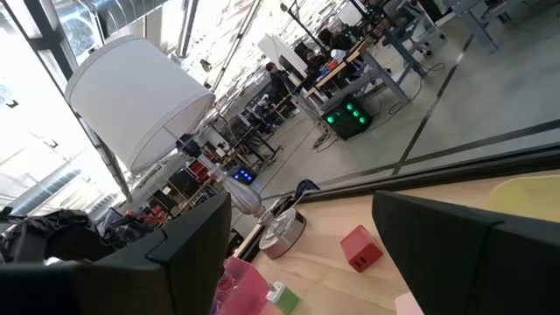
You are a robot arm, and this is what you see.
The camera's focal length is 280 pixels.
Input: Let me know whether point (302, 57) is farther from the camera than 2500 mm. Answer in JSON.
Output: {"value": true}
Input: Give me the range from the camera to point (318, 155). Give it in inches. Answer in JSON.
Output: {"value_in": 163.1}
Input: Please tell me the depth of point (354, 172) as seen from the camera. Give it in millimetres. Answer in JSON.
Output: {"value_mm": 2844}
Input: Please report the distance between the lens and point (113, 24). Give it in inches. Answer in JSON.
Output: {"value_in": 96.0}
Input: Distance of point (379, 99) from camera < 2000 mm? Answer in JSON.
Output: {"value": false}
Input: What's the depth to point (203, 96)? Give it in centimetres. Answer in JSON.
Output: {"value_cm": 58.8}
